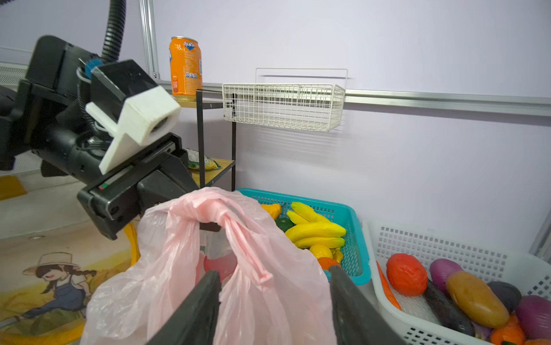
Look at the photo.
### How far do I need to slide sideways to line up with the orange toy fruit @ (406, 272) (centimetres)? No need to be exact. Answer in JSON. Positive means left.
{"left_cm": -28}

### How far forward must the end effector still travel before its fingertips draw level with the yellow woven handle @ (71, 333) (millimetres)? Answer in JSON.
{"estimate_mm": 83}

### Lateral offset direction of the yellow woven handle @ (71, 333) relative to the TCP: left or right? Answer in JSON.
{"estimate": "left"}

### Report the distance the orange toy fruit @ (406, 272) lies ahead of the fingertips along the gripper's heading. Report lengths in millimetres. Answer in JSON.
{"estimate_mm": 196}

